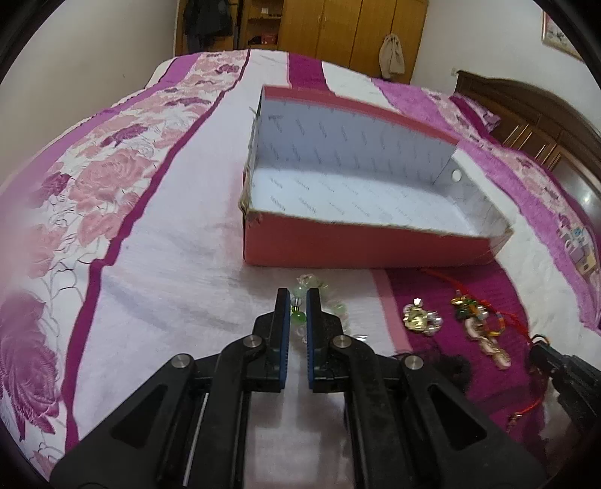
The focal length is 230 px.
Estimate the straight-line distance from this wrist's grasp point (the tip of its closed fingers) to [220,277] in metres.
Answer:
0.050

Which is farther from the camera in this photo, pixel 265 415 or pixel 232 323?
pixel 232 323

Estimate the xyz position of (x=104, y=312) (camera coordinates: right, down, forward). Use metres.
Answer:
(-0.119, 0.045, 0.101)

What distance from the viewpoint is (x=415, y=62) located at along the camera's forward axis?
1857 millimetres

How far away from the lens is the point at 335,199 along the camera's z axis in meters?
0.217

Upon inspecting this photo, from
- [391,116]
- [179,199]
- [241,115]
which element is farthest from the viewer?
[241,115]

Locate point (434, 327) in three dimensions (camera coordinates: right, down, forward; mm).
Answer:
(97, 62, 132)

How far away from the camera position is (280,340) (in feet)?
0.251

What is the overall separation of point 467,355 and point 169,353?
0.197m

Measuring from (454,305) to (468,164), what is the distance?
0.472 metres

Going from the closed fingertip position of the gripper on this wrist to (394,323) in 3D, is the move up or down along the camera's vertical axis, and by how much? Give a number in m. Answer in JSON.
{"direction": "down", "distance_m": 0.020}

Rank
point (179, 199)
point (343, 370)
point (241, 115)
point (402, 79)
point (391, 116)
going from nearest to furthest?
point (343, 370), point (179, 199), point (391, 116), point (241, 115), point (402, 79)

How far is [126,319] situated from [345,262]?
147mm

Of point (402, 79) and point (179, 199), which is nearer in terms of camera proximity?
point (179, 199)

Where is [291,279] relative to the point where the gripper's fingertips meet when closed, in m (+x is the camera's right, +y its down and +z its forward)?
(-0.003, -0.009, 0.018)

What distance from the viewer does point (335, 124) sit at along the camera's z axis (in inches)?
9.32

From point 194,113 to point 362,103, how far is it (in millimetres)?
297

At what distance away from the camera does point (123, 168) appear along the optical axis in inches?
8.10

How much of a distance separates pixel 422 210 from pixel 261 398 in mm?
246

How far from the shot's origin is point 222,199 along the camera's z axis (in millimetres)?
190

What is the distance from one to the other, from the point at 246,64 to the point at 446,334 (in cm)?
116.7

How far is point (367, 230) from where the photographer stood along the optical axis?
12.9cm

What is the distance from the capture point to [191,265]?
5.56 inches

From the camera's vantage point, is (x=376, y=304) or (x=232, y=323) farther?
(x=376, y=304)

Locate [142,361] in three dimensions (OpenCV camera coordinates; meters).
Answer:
(-0.083, 0.066, 0.091)

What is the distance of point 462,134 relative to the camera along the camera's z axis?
2.760ft

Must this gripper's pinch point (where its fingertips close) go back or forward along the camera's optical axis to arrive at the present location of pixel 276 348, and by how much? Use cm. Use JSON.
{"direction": "back", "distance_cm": 5.8}
